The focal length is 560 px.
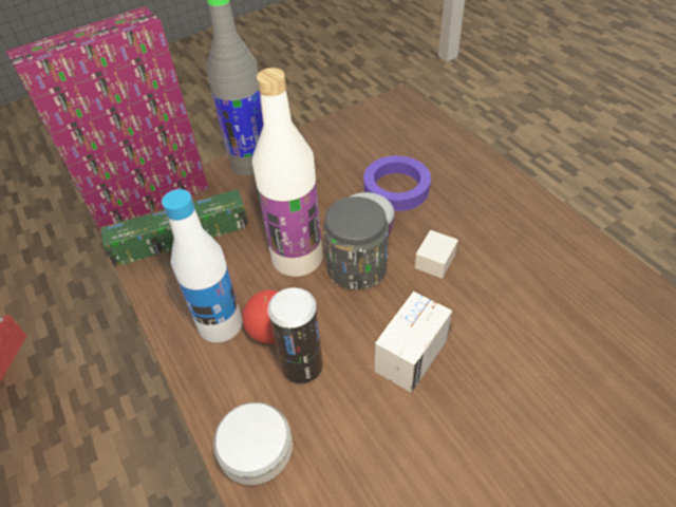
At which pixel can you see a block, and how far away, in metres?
[435,254], 0.789 metres

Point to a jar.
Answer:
(356, 242)

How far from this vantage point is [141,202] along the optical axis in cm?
88.6

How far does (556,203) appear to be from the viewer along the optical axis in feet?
2.923

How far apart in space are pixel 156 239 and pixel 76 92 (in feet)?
0.742

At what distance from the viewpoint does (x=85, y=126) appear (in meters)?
0.757

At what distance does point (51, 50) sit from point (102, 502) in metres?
1.208

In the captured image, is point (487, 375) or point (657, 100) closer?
point (487, 375)

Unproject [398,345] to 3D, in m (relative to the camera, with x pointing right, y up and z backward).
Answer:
(0.070, -0.107, -0.651)

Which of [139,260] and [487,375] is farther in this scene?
[139,260]

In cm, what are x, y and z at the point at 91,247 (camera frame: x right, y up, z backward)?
(-90.4, 2.1, -206.2)

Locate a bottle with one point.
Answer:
(286, 183)

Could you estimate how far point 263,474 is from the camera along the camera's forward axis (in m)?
0.602

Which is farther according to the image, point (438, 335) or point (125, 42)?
point (125, 42)

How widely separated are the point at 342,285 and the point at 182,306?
0.743 ft

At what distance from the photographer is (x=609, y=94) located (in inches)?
100.76

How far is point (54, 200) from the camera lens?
2243 millimetres

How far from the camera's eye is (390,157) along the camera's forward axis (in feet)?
3.098

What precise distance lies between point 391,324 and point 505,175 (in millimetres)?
405

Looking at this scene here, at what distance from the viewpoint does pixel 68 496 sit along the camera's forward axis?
147.2 centimetres
